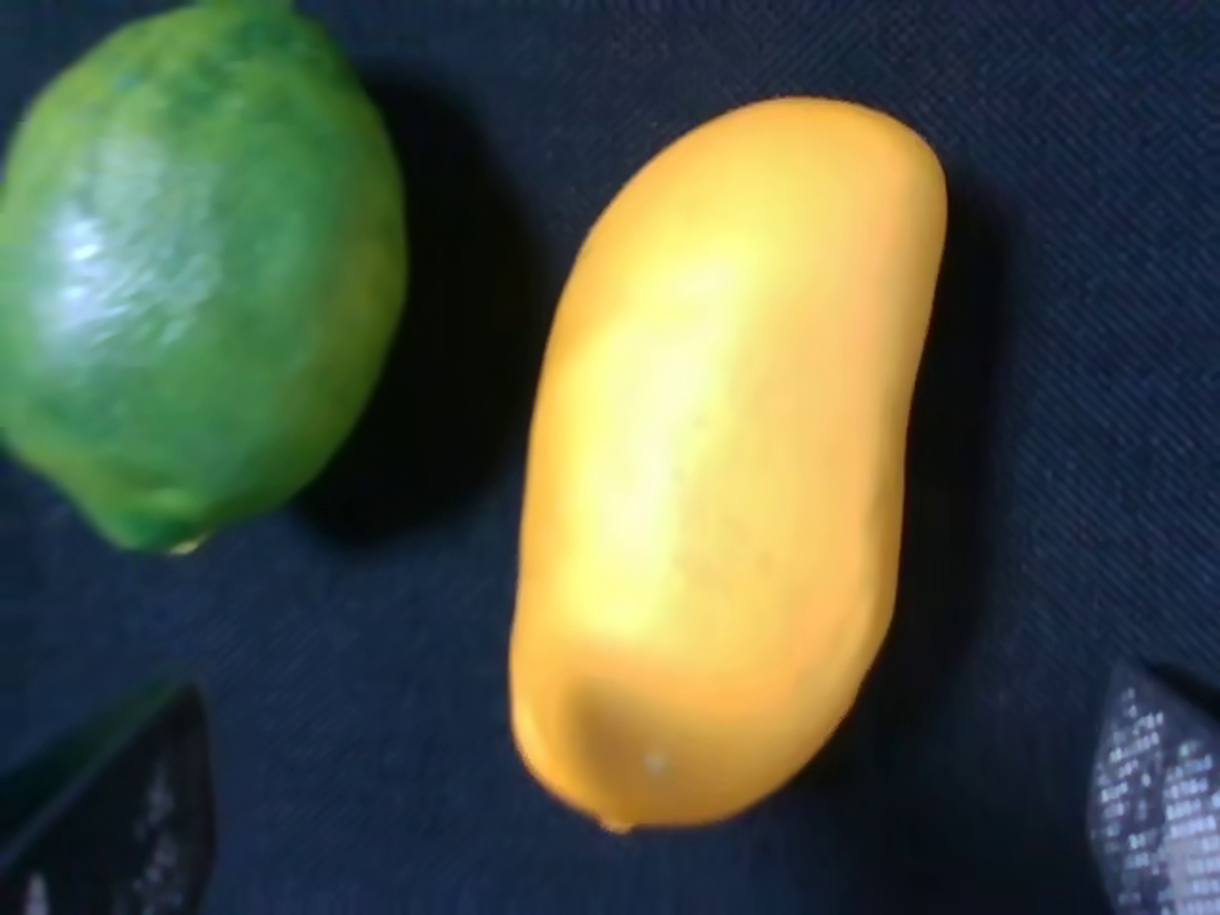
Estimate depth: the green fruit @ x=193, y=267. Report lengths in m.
The green fruit @ x=193, y=267 sits about 0.172 metres away.
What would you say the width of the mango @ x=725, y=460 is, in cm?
roughly 5.8 centimetres
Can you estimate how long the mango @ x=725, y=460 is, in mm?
Around 111 millimetres long.
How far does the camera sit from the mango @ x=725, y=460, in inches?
That's 6.5 inches.
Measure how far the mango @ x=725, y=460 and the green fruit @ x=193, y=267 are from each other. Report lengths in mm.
I get 83 millimetres.
